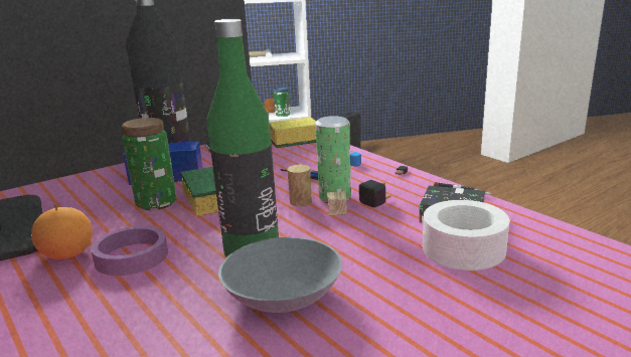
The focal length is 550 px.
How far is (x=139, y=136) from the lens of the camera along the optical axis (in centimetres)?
84.9

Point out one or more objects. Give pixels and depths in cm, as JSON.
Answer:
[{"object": "can", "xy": [333, 156], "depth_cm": 85.3}, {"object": "jar", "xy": [149, 163], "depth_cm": 86.4}, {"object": "bowl", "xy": [281, 274], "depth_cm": 68.4}, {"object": "bottle", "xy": [156, 70], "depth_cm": 101.2}]

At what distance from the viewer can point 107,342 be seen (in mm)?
586

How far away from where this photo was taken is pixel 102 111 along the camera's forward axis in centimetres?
126.8

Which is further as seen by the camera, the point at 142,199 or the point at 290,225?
the point at 142,199

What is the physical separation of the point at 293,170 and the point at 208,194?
0.14m

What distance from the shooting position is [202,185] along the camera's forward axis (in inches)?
34.88

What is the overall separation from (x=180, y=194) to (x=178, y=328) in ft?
1.27

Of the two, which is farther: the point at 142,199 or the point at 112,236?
the point at 142,199

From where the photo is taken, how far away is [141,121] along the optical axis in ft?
2.88

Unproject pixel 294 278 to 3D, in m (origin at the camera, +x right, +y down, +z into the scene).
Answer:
(-0.026, 0.123, 0.676)

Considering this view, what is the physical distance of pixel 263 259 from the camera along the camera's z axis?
27.09 inches

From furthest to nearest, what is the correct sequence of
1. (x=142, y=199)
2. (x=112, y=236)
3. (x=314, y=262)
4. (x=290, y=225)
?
(x=142, y=199) → (x=290, y=225) → (x=112, y=236) → (x=314, y=262)

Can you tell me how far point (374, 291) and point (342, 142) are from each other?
0.28 meters

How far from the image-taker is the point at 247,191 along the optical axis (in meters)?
0.69

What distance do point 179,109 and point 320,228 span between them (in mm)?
418

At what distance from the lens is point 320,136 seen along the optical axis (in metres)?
0.85

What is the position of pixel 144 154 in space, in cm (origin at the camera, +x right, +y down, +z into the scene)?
(-25.9, -3.6, 85.7)
